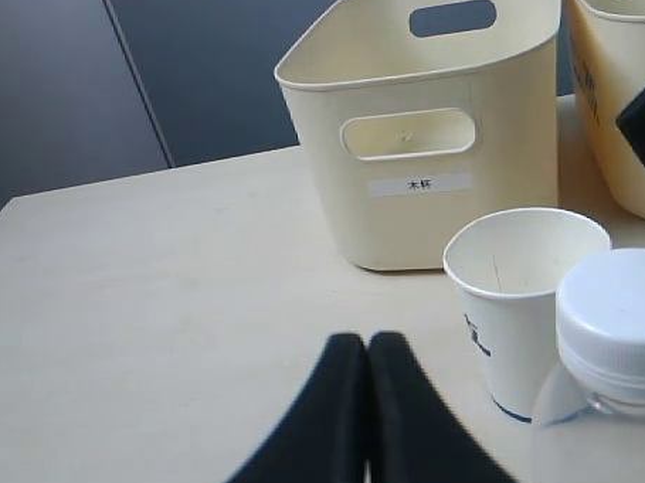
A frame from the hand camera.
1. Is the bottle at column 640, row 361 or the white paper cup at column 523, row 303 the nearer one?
bottle
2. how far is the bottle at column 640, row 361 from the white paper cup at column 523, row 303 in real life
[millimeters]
139
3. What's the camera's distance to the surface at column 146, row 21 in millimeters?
997
